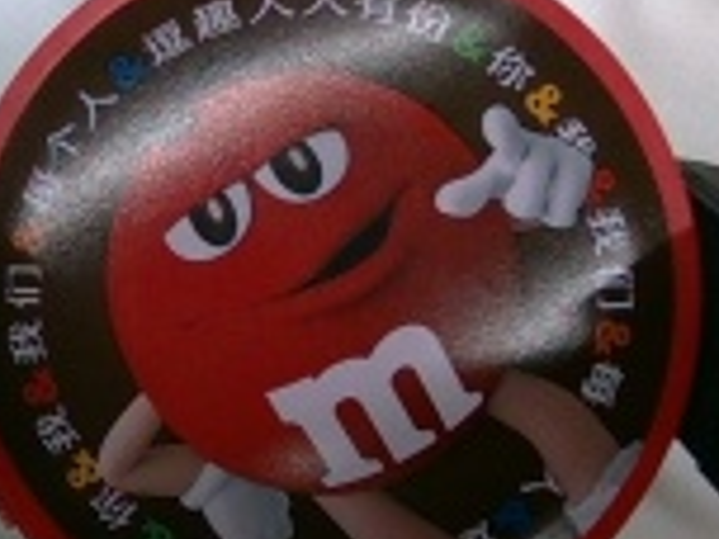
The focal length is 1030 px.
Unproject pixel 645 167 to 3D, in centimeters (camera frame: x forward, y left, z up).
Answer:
(8.0, -2.1, 0.8)

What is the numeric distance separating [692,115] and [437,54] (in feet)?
0.301

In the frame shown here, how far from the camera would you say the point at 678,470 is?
159mm

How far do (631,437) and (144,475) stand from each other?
36 millimetres

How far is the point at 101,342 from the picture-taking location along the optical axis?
0.075m

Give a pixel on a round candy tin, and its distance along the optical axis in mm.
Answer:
[324,295], 76 mm

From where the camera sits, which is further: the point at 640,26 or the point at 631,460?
the point at 640,26

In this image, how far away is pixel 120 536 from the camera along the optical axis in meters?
0.076

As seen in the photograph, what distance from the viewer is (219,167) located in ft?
0.246

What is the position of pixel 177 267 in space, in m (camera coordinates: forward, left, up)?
(0.075, 0.014, 0.000)

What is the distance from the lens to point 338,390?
0.076 metres

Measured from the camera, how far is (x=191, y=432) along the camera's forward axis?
76mm

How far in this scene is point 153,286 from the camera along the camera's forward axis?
0.075 meters

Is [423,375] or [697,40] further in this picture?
[697,40]

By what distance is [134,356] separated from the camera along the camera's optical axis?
0.075 metres
